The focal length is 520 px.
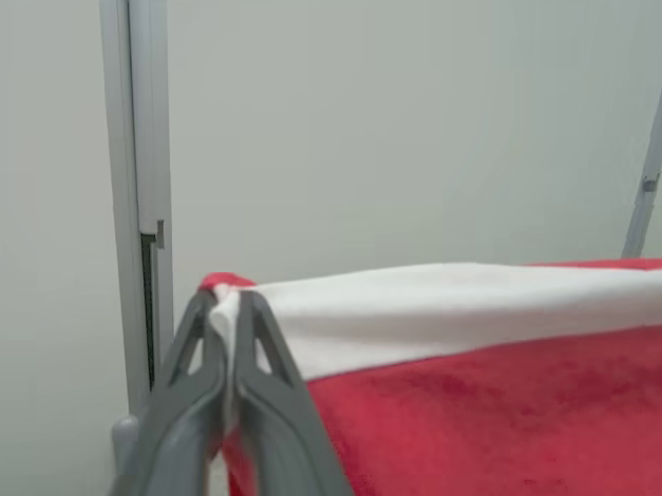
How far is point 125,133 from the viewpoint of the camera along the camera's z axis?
1.802 feet

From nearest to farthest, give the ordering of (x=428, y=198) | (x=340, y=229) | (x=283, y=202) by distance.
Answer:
(x=283, y=202)
(x=340, y=229)
(x=428, y=198)

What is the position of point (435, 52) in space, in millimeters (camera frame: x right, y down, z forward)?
(140, -270, 759)

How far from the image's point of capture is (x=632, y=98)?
3.485 feet

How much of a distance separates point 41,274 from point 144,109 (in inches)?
8.49

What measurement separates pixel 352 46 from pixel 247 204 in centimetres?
23.9

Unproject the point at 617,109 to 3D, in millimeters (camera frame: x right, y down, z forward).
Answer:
(513, -252, 1043)

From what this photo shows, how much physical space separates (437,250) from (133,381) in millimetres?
505

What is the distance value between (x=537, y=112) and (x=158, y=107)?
2.089 feet

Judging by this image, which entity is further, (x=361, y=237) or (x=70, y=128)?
(x=361, y=237)

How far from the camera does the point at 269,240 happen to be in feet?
2.216

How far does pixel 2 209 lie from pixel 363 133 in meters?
0.458

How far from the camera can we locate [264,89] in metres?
0.620

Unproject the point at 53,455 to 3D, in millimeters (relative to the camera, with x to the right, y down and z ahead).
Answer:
(-341, 258, 583)

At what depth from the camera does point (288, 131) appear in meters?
0.653

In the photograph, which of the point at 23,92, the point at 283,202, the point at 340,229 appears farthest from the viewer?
the point at 340,229

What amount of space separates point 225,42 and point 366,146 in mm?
241

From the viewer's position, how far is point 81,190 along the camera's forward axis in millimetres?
535

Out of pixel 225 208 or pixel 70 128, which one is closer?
pixel 70 128

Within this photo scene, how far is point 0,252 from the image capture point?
0.498 meters

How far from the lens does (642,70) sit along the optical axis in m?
1.056

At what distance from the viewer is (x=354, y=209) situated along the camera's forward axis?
744 millimetres

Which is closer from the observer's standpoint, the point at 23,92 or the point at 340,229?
the point at 23,92
